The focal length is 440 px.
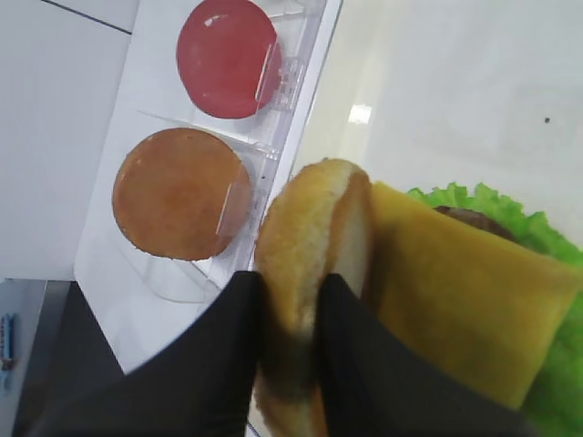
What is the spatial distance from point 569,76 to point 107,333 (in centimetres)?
52.9

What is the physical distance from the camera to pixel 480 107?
203mm

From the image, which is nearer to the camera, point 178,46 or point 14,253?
point 178,46

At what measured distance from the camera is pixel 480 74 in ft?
0.675

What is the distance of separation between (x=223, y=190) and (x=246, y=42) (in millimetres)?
100

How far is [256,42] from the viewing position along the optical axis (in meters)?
0.298

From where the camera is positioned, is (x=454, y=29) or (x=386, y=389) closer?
(x=386, y=389)

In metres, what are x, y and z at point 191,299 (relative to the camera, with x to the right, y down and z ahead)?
(-0.089, 0.083, 0.386)

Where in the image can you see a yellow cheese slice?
[455, 291]

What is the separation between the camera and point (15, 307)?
87.0 centimetres

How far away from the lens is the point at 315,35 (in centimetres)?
30.6

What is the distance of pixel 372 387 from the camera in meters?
0.066

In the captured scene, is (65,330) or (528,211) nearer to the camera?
(528,211)

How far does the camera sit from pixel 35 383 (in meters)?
0.737

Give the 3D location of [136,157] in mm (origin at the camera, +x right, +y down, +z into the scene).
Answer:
(-99, -29, 279)

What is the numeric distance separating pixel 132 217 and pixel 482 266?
22.0 cm

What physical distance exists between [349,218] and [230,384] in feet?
0.191

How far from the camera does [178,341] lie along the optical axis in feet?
0.267
